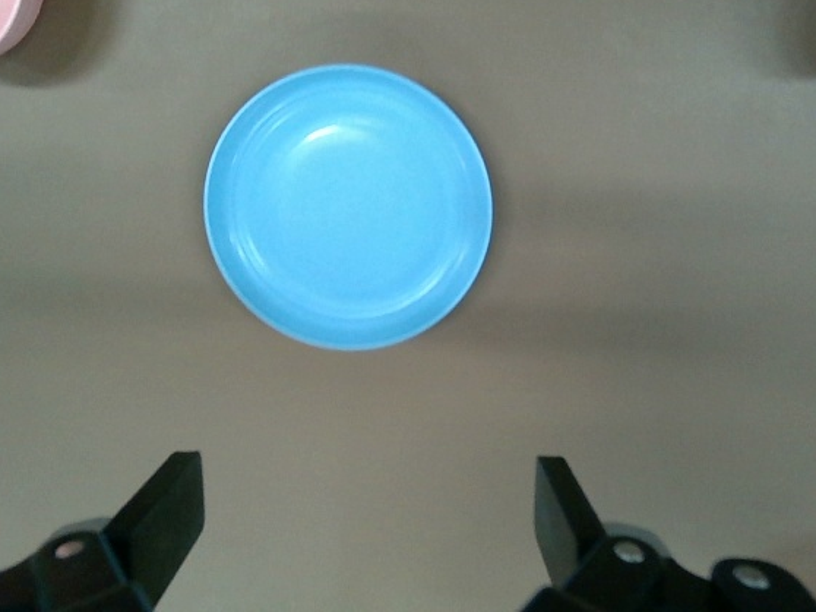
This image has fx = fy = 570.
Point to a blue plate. (x=347, y=207)
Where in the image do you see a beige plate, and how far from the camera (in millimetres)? The camera can't see the beige plate from here.
